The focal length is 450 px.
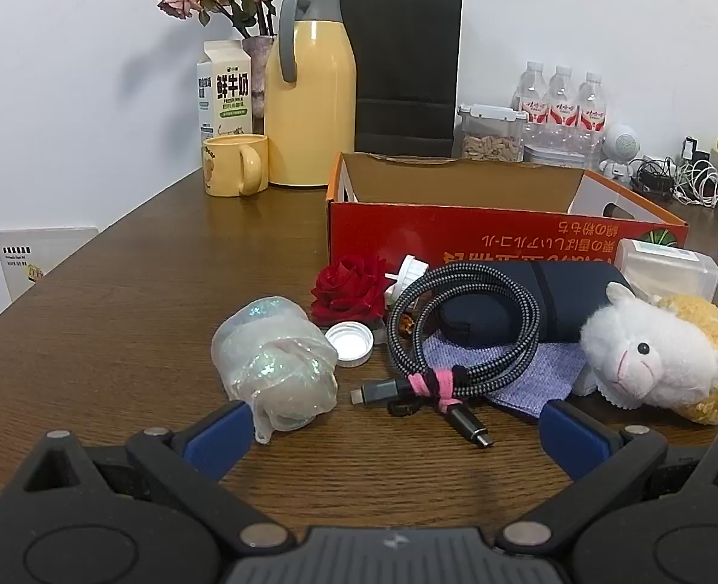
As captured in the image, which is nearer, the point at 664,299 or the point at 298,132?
the point at 664,299

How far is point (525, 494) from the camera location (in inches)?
7.29

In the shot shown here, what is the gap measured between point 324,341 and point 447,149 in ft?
2.042

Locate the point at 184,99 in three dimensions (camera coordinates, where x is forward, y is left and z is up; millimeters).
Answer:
(845, 376, 403)

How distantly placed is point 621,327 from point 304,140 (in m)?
0.530

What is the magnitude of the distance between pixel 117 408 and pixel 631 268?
36.6 cm

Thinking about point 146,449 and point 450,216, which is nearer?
point 146,449

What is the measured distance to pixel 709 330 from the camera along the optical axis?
0.653 feet

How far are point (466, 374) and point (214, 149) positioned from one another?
0.503 meters

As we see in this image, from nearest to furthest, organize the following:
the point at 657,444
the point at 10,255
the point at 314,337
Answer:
the point at 657,444, the point at 314,337, the point at 10,255

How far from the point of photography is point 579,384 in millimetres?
243

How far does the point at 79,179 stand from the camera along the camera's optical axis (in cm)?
93.1

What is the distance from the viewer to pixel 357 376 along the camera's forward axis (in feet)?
0.877

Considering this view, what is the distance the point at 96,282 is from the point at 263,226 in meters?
0.202

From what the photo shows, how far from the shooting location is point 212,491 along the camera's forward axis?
0.072 meters

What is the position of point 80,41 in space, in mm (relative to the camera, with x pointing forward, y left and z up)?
(780, 662, 574)

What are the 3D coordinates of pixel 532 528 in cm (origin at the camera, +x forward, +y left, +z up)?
(5.9, -2.6, -3.7)

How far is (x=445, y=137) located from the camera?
0.744 m

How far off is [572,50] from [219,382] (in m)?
0.893

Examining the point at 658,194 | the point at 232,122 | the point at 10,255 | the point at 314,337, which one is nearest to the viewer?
the point at 314,337

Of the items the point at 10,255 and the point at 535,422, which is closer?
the point at 535,422

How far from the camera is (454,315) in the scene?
0.898 ft

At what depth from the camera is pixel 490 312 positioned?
269mm
